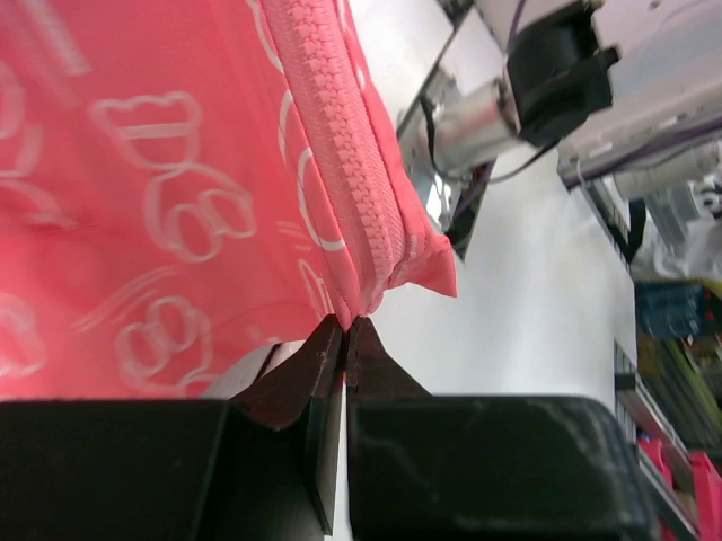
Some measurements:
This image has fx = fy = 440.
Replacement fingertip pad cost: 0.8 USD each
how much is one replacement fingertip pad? 0.8 USD
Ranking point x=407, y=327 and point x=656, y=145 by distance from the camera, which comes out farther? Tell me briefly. That's point x=656, y=145.
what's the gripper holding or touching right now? corner of a fabric item
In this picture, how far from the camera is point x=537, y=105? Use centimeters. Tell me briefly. That's 35cm.
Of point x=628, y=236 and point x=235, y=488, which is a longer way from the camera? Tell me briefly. Probably point x=628, y=236.
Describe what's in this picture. Dark gripper jaws pinch the corner of a pinkish-red fabric item with a zipper and white outline prints, above a white surface with a blurry silver and black robot-like mechanism and clutter behind.
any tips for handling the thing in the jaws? Keep a firm grip on the corner and move slowly so the soft fabric doesn't swing or snag.
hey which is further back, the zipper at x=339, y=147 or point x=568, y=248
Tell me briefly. Point x=568, y=248 is more distant.
